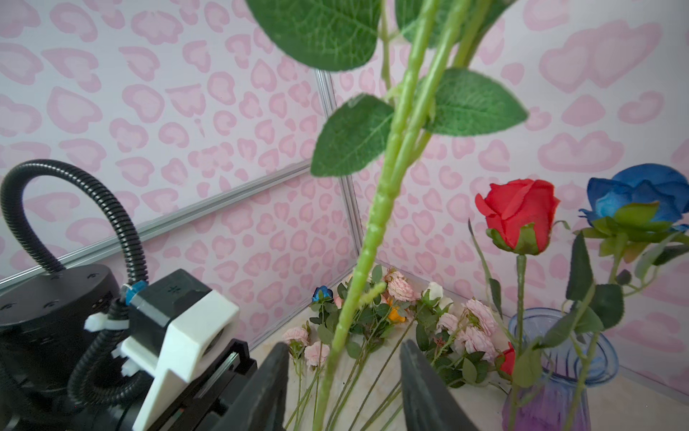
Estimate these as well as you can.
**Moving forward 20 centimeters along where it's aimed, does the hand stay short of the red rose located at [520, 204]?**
no

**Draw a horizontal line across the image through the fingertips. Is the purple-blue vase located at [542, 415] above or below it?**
below

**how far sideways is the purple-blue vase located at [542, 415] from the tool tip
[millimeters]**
right 262

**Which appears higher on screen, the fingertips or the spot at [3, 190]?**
the spot at [3, 190]

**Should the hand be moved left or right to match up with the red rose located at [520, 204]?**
right

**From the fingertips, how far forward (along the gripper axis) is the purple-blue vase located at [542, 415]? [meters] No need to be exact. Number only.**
0.11

